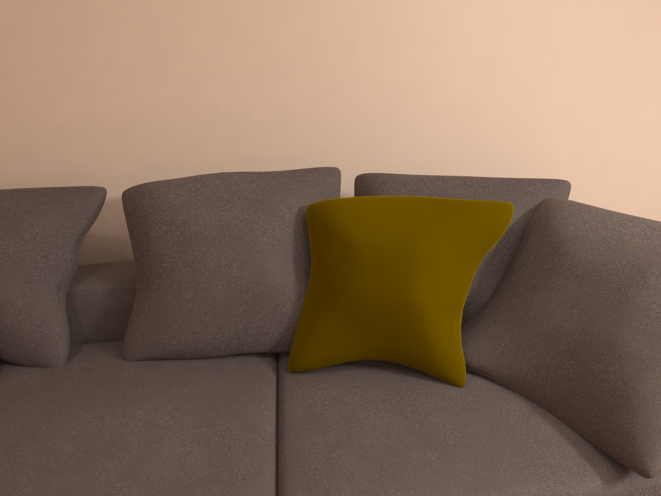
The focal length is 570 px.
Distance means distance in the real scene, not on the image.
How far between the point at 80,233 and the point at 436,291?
50.1 inches

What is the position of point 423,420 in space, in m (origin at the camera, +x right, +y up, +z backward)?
(0.24, -0.44, -1.48)

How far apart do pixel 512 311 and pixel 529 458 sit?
0.42 meters

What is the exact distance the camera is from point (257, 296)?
1.82m

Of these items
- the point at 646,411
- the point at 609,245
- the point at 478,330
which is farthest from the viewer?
the point at 478,330

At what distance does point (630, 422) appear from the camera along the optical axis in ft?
4.19

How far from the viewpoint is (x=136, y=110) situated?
2315 mm

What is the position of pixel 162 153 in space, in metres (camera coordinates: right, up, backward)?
(-0.70, 0.39, -2.38)

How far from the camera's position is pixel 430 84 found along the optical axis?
238 centimetres

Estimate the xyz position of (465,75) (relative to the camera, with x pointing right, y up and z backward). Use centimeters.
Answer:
(56, 72, -238)

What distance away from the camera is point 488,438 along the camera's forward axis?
1.40 metres

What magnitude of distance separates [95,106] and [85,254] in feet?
2.08

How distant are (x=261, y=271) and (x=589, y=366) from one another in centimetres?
97

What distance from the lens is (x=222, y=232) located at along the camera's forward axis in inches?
72.5

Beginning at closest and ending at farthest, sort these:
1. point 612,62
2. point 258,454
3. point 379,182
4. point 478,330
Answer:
point 258,454 → point 478,330 → point 379,182 → point 612,62

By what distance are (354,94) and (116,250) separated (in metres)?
1.22

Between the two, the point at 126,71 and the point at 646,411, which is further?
the point at 126,71

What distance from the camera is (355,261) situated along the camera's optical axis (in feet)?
5.49

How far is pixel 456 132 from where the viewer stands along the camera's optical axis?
2455 millimetres

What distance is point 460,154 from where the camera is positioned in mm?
2487

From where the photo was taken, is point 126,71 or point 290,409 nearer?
point 290,409

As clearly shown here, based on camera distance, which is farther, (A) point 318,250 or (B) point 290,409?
(A) point 318,250

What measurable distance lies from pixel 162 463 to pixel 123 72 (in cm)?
156
